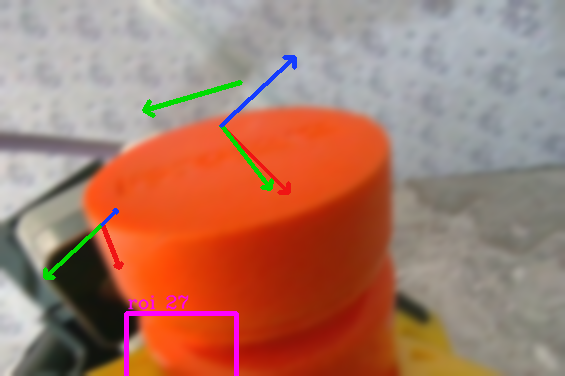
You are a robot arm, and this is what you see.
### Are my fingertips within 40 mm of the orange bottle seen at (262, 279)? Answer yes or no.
no

